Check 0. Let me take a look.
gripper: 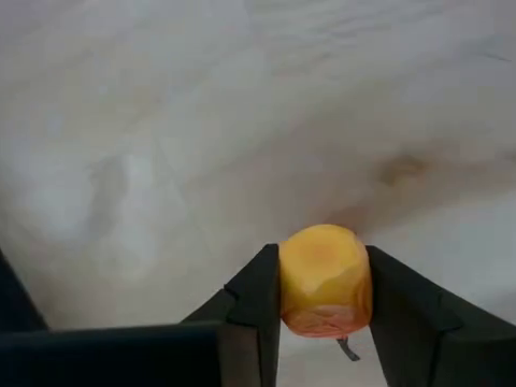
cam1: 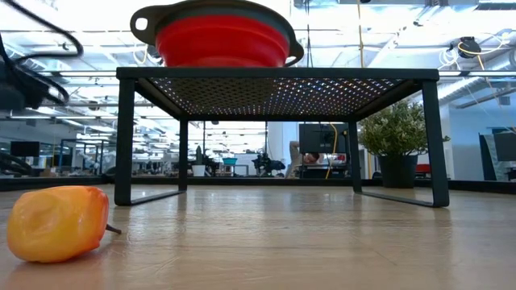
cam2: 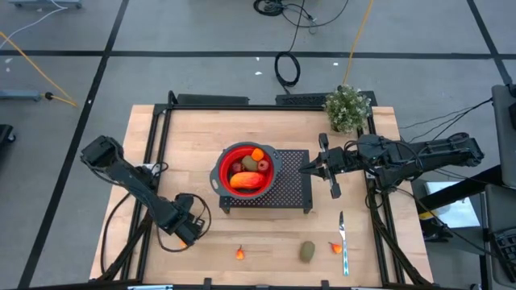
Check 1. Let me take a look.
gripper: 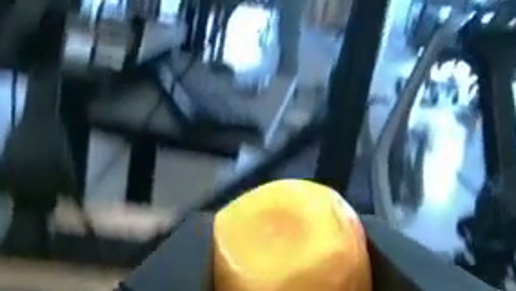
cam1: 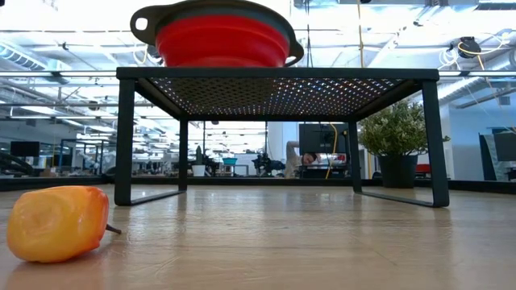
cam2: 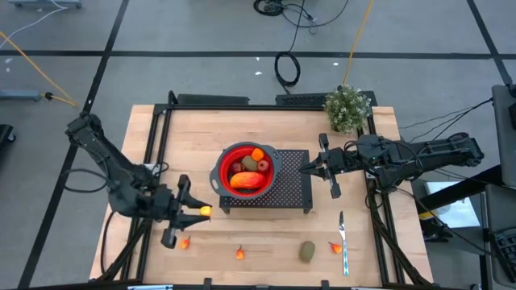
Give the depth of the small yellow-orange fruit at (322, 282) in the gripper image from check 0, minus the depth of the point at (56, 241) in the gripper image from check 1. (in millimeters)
-675 mm.
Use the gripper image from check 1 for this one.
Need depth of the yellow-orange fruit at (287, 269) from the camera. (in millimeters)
91 mm.
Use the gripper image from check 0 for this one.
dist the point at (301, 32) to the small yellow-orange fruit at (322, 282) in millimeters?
76 mm.
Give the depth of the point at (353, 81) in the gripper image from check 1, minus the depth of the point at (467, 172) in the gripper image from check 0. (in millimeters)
584 mm.
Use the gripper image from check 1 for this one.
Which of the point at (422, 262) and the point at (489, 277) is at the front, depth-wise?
The point at (422, 262).
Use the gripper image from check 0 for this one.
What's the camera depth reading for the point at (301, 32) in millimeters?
109 mm.
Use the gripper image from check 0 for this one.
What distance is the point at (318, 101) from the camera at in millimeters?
113 mm.
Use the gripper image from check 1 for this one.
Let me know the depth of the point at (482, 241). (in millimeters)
804 mm.
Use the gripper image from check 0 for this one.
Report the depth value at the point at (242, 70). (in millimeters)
115 mm.
